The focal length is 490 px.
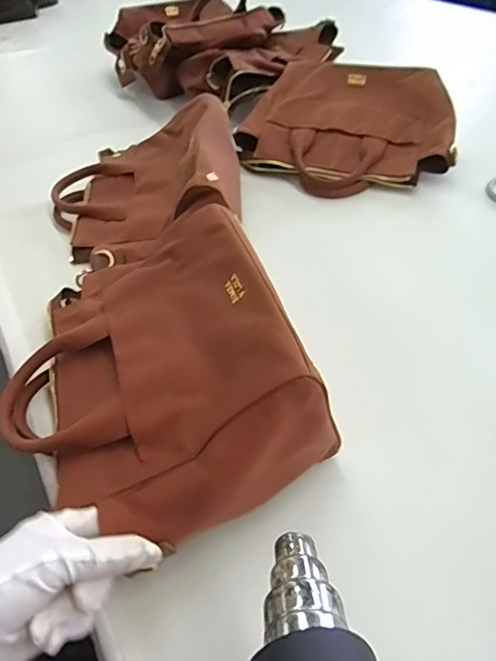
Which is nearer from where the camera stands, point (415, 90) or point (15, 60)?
point (415, 90)

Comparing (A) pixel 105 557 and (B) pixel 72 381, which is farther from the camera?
(B) pixel 72 381

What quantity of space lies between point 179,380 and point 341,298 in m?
0.26

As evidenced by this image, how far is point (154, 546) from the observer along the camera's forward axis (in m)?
0.29

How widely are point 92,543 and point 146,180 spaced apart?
48.8cm

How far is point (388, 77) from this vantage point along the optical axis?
2.365 ft

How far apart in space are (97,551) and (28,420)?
7.35 inches

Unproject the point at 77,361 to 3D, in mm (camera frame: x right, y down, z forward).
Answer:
(-148, 27, 424)

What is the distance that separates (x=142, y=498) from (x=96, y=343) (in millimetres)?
155

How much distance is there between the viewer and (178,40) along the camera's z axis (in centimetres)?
81.8

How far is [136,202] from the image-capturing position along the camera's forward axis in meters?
0.61

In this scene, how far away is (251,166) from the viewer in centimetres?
69.2

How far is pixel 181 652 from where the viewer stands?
298mm

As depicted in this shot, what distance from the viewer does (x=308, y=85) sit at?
0.73 metres

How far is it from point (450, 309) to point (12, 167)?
667 millimetres

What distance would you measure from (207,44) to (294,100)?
0.24 metres

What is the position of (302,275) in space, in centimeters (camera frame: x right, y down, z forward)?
(6.2, -6.2, 55.3)

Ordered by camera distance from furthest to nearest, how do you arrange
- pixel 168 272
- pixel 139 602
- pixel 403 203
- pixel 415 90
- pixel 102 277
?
1. pixel 415 90
2. pixel 403 203
3. pixel 102 277
4. pixel 168 272
5. pixel 139 602

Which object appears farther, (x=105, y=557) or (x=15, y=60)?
(x=15, y=60)

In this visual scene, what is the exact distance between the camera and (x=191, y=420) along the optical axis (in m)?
0.33

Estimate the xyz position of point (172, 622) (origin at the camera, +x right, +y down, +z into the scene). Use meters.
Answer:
(-0.048, 0.187, 0.310)

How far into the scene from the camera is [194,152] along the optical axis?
22.05 inches

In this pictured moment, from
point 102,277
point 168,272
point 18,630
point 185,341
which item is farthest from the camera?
point 102,277
